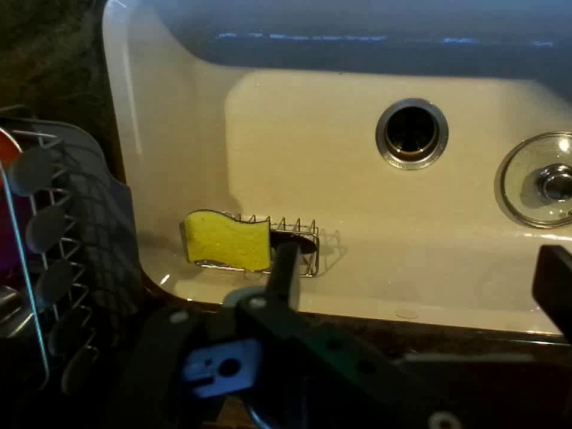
the yellow sponge range from camera (millimeters) = 606
est. length of the yellow sponge (millimeters) = 119
